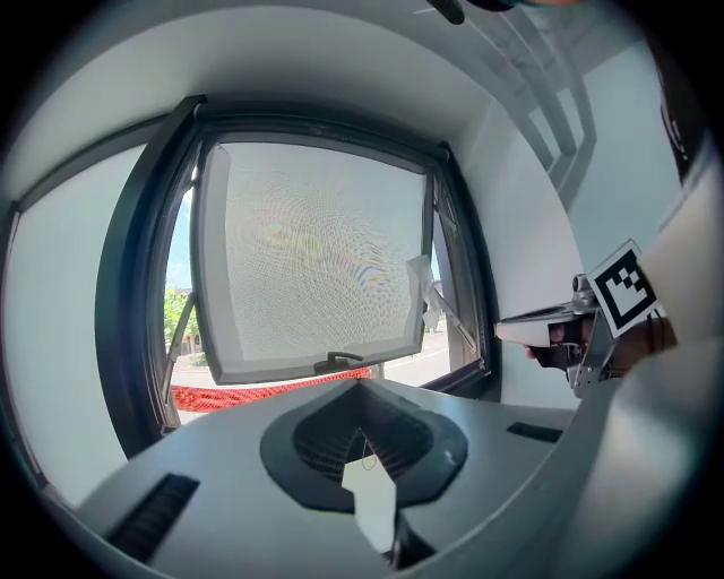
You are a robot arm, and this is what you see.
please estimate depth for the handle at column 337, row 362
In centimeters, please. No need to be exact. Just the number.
57
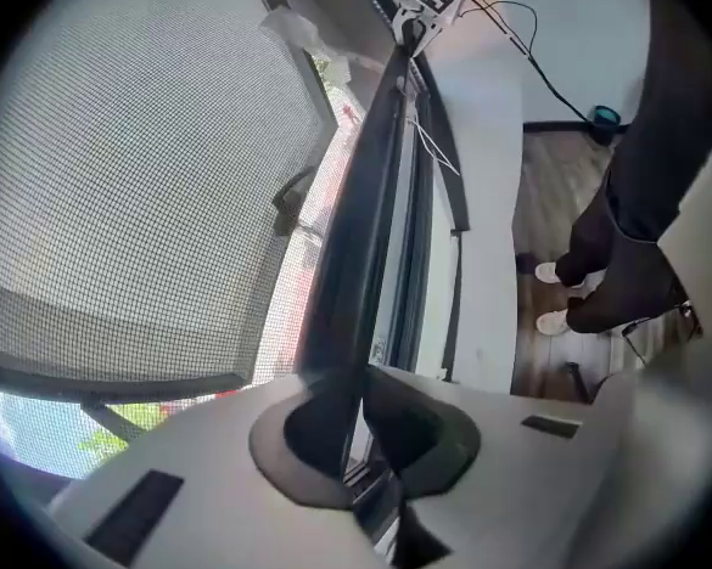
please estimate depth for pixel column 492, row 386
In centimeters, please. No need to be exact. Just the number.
71
